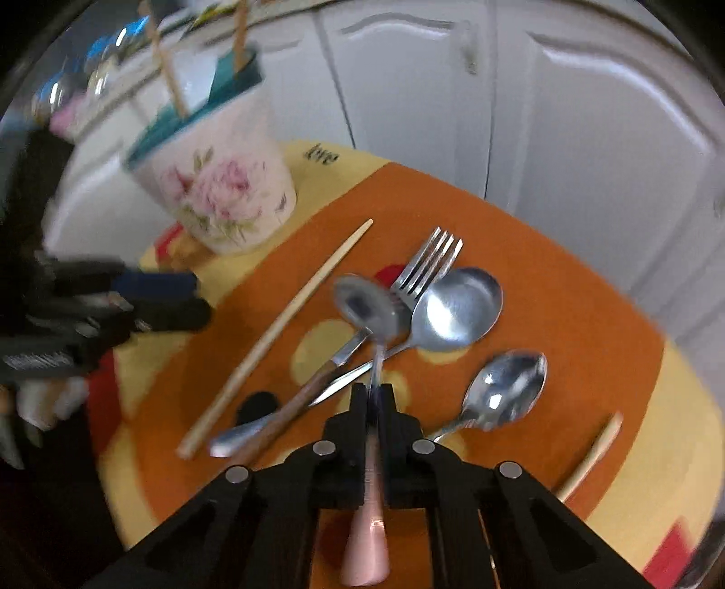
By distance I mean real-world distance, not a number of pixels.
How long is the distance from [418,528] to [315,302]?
5.29 inches

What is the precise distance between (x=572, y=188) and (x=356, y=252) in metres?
0.434

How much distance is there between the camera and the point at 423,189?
0.195m

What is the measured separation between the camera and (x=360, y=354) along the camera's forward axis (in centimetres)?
14.3

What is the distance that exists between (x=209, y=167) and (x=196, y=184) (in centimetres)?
1.3

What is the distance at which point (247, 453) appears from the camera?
126 millimetres

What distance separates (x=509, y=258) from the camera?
0.501 feet

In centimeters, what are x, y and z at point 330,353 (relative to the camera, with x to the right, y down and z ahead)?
(-1.8, 1.7, 14.8)

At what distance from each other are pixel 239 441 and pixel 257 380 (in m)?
0.037

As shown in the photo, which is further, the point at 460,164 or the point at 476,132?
the point at 460,164

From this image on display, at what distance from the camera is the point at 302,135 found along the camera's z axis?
0.620 metres

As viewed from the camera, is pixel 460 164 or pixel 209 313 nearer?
pixel 209 313

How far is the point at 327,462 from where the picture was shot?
0.075 meters

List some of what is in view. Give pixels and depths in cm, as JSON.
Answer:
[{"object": "small spoon", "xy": [507, 390], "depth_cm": 10.8}, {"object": "fork", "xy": [421, 272], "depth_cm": 15.1}, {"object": "pink-handled spoon", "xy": [369, 317], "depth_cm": 13.9}]

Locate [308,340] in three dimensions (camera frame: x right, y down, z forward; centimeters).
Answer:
(-3.1, 1.0, 15.4)

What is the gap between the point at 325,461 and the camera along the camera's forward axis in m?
0.074

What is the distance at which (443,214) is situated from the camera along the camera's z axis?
0.178 m
